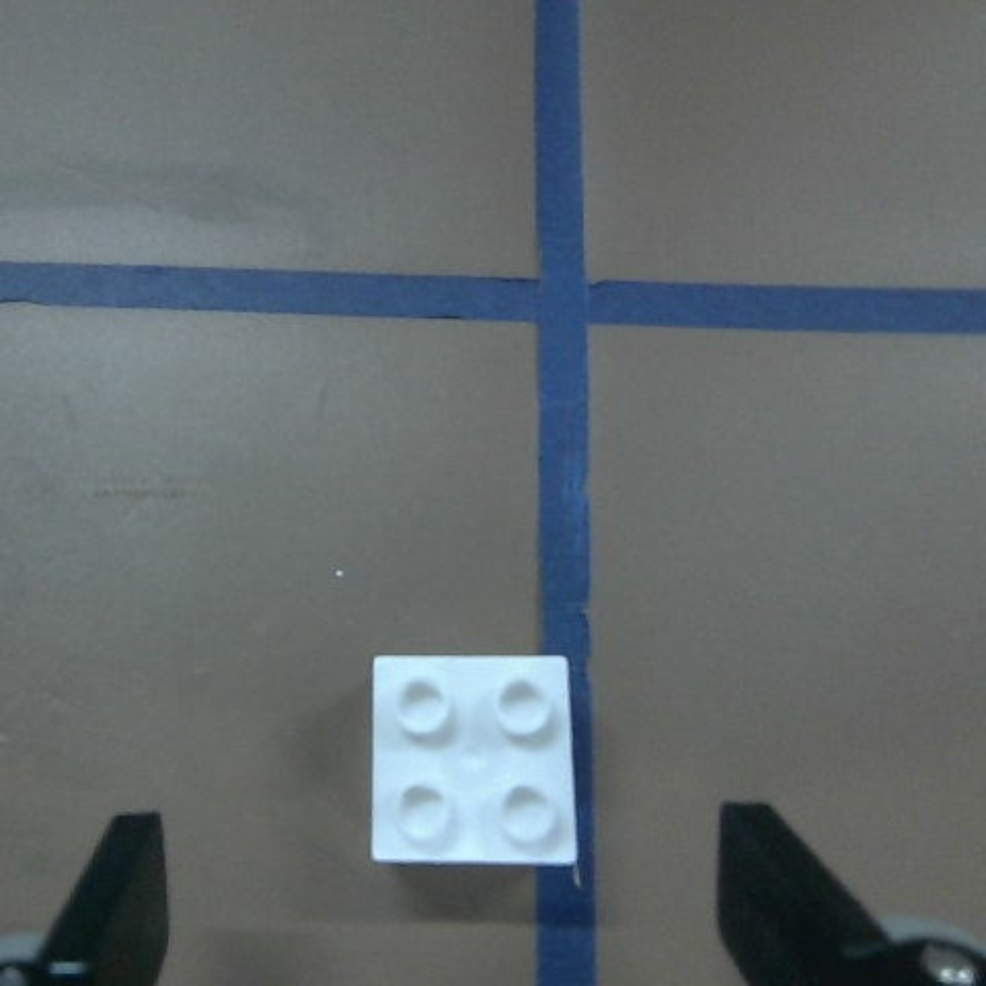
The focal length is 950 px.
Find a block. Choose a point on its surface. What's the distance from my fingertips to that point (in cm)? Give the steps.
Where the fingertips would meet: at (438, 843), depth ≈ 16.0 cm
Block: at (473, 775), depth ≈ 15.2 cm
Forward = object depth − fingertip depth = 15.2 − 16.0 = -0.8 cm
Right of the fingertips ≈ 0.5 cm
Down from the fingertips ≈ -1.4 cm
Distance = √(forward² + right² + down²) = √((-0.8)² + 0.5² + (-1.4)²) = 1.7 cm
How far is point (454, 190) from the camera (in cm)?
20.6
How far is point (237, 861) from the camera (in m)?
0.168
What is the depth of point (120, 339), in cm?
19.9
